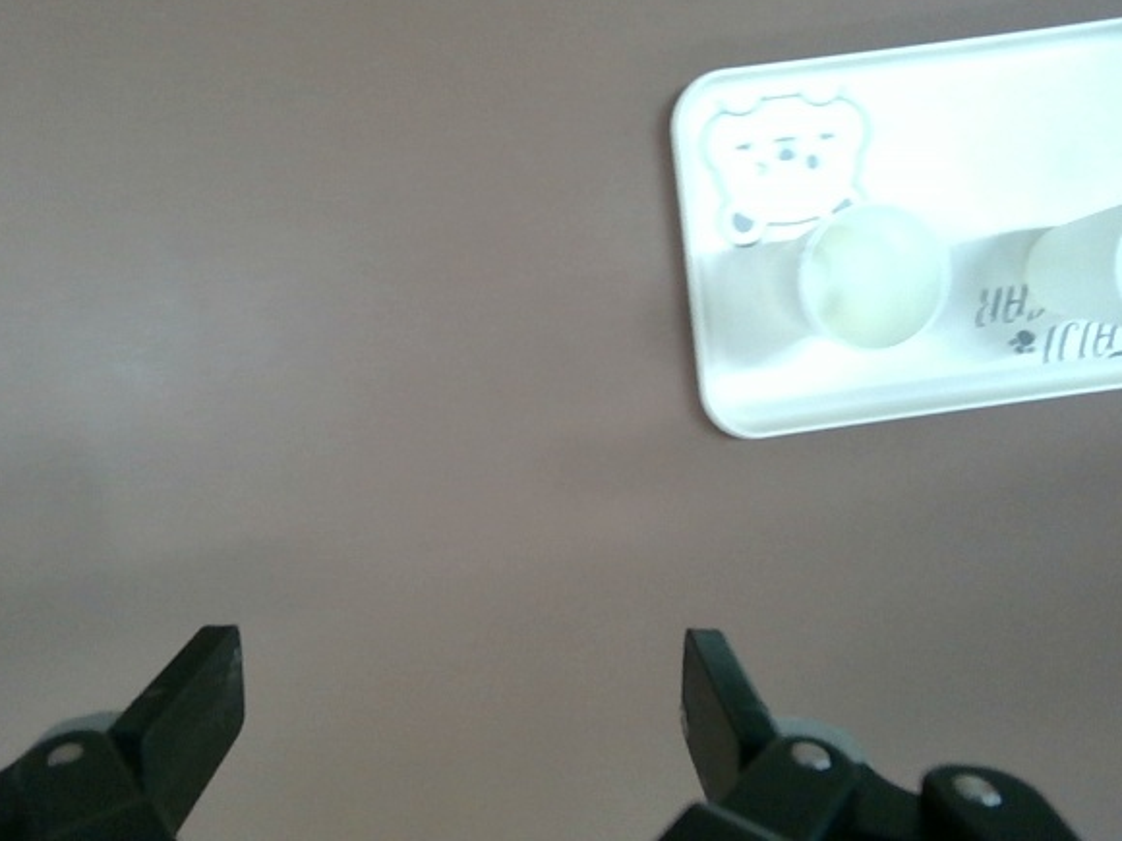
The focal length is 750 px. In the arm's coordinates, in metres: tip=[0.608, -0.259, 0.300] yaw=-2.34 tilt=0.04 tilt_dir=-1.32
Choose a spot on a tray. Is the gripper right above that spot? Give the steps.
Tray: pixel (890, 406)
Spot straight below the gripper: (483, 458)
Offset right in the picture ~ 0.254 m
Offset up in the picture ~ 0.027 m
Picture right, in the arm's axes = (cos(yaw), sin(yaw)) = (cos(-2.34), sin(-2.34)) = (-0.696, -0.718)
Picture up, in the arm's axes = (-sin(yaw), cos(yaw)) = (0.718, -0.696)
Move = offset right * picture right + offset up * picture up = 0.254 * (-0.696, -0.718) + 0.027 * (0.718, -0.696) = (-0.157, -0.201) m
Target = tip + move = (0.608, -0.259) + (-0.157, -0.201) = (0.451, -0.460) m
Length of the move = sqrt((-0.157)**2 + (-0.201)**2) = 0.255 m
Lined up (within 0.02 m)? 0.255 >= 0.02, so no
